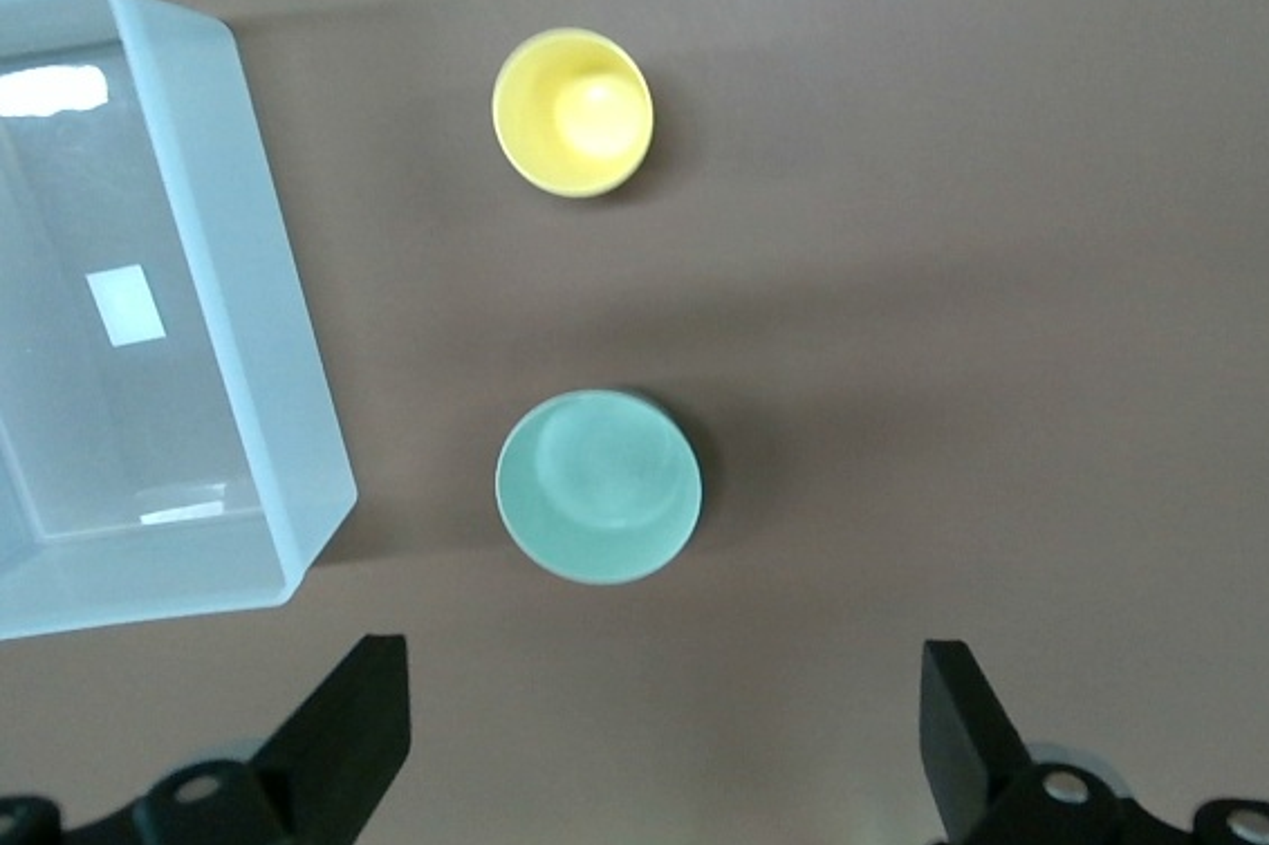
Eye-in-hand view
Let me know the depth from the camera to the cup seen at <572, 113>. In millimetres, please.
488mm
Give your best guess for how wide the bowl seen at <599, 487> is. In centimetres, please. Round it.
12cm
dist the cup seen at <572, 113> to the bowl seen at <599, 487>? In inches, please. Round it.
9in
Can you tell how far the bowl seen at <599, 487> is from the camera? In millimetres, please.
549mm
